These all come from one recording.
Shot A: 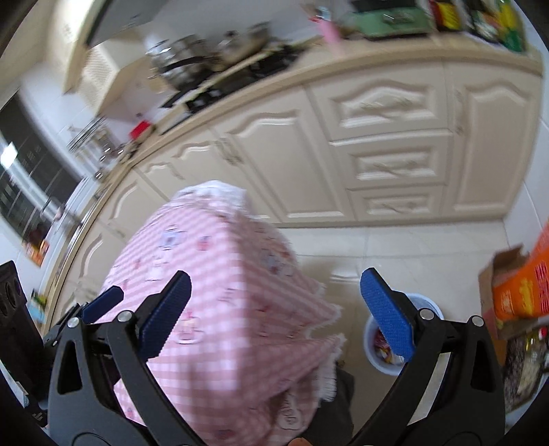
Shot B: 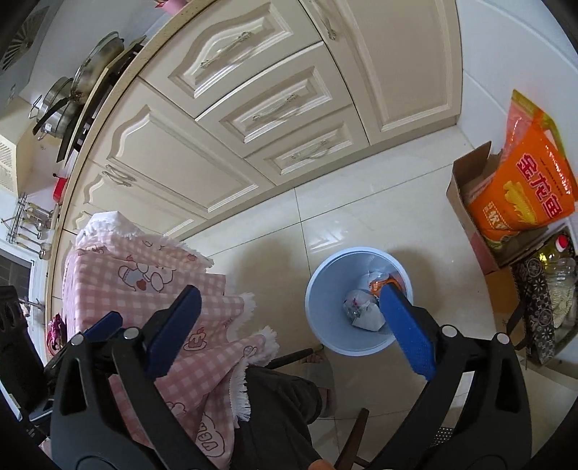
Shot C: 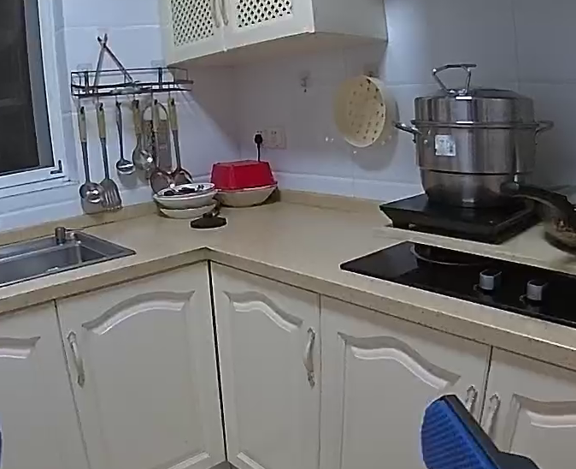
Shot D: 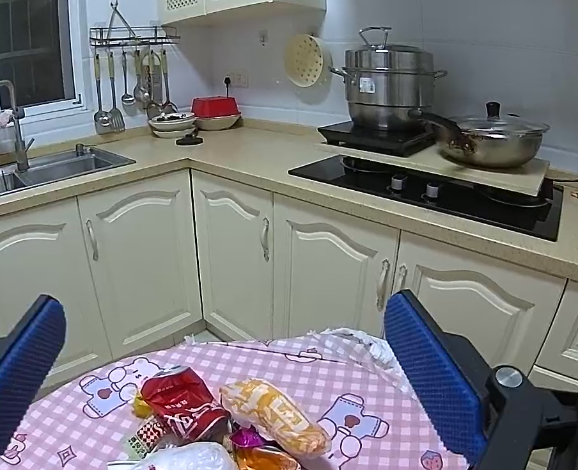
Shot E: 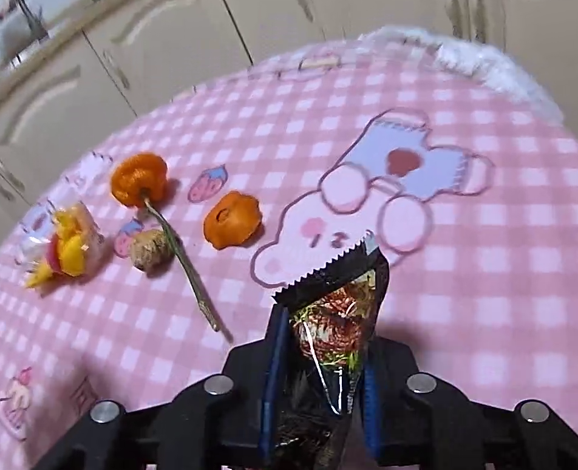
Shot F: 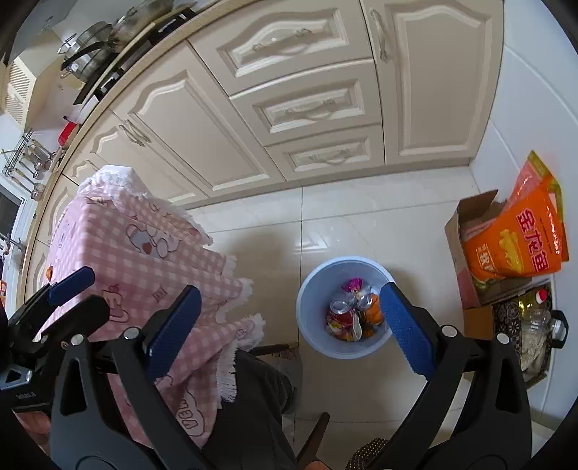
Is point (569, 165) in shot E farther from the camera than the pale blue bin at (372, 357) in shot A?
No.
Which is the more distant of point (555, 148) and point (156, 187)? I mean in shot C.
point (156, 187)
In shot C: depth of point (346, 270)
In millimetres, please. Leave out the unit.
1128
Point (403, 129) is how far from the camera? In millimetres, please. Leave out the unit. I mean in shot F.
615
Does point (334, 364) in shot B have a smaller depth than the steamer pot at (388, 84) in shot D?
Yes.
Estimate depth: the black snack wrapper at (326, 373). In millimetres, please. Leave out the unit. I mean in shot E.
93
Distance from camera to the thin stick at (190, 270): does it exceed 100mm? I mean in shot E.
Yes.
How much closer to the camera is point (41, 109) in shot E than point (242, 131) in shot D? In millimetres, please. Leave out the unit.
987
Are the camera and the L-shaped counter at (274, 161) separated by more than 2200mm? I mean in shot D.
No.
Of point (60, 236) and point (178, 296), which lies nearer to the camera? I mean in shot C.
point (178, 296)
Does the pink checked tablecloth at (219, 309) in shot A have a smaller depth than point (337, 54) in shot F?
Yes.
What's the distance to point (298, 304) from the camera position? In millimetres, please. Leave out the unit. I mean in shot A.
329
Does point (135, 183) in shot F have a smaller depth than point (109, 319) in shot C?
Yes.
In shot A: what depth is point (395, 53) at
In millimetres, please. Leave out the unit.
343
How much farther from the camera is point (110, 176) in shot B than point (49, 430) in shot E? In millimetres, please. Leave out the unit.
469
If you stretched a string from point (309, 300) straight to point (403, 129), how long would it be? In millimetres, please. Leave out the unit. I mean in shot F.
600
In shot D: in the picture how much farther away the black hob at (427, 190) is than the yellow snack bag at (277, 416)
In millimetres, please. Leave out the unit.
538
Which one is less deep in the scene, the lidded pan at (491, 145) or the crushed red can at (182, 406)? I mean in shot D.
crushed red can
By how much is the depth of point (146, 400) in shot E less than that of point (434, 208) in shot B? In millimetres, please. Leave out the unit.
504
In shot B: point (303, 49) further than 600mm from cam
No.
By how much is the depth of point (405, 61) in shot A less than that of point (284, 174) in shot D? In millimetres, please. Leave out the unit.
795
